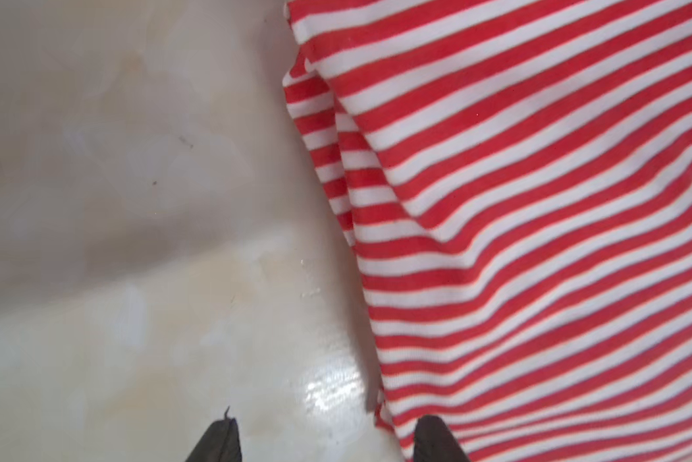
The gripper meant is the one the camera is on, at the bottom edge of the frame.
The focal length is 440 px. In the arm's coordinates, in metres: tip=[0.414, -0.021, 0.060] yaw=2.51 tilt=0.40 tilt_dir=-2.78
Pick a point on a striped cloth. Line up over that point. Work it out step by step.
Striped cloth: at (581, 96)
Where the gripper would land: (278, 339)
Gap right in the picture ≈ 0.089 m
Gap up in the picture ≈ 0.074 m
Picture right, in the arm's axes = (cos(yaw), sin(yaw)) = (cos(2.51), sin(2.51)) = (-0.807, 0.590)
Picture up, in the arm's axes = (-sin(yaw), cos(yaw)) = (-0.590, -0.807)
Move = gap right * picture right + gap up * picture up = 0.089 * (-0.807, 0.590) + 0.074 * (-0.590, -0.807) = (-0.115, -0.007) m
Goal = tip + move = (0.414, -0.021) + (-0.115, -0.007) = (0.299, -0.028) m
Length of the move = sqrt((-0.115)^2 + (-0.007)^2) = 0.115 m
Lined up before the move (within 0.02 m)? 0.115 >= 0.02, so no
